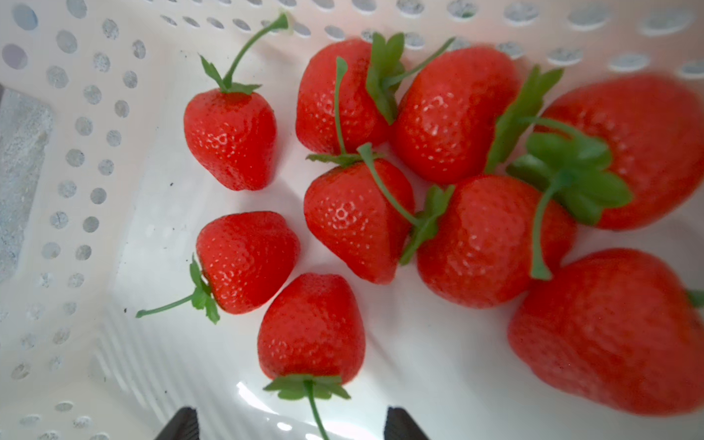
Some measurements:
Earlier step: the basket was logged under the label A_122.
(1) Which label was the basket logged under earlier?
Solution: The basket was logged under the label A_122.
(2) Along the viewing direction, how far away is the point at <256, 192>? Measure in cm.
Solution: 16.0
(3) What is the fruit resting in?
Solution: A white basket with holes in its sides
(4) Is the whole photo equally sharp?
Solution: No, the right side looks blurrier than the left and middle.
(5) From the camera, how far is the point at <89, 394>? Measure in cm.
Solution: 15.7
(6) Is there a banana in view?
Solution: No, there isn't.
